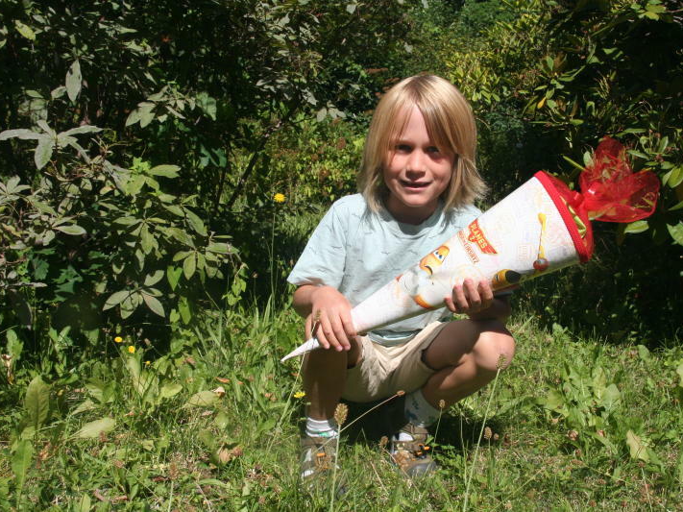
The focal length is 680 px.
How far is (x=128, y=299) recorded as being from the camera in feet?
7.99

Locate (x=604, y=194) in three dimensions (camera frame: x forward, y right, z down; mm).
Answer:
(1928, 753, -176)

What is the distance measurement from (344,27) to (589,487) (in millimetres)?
2314

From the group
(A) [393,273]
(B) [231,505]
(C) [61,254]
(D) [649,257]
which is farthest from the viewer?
(D) [649,257]

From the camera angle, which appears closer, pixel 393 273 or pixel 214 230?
pixel 393 273

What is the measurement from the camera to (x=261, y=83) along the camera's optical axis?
292 centimetres

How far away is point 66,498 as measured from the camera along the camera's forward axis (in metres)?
1.86

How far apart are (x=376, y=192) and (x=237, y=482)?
1.05 m

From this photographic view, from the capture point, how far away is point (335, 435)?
2.24 metres

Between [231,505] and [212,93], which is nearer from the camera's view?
[231,505]

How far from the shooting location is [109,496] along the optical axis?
1917 mm

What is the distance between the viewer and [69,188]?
2272mm

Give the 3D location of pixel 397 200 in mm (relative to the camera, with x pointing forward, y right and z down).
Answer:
(2379, 195, -195)

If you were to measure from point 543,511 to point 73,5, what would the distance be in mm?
2354

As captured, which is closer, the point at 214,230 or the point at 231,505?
the point at 231,505

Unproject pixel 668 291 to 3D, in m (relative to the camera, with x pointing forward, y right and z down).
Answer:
(3.28, 1.59, 0.17)

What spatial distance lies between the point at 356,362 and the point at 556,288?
1.91m

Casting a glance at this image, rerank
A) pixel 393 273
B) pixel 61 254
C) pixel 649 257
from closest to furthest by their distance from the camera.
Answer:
pixel 393 273 → pixel 61 254 → pixel 649 257

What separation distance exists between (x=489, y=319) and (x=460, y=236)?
0.37 metres

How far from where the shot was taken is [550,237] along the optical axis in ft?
5.78

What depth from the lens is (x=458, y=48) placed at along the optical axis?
8.73 meters

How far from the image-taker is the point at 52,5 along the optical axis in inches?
99.4

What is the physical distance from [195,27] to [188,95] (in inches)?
13.3
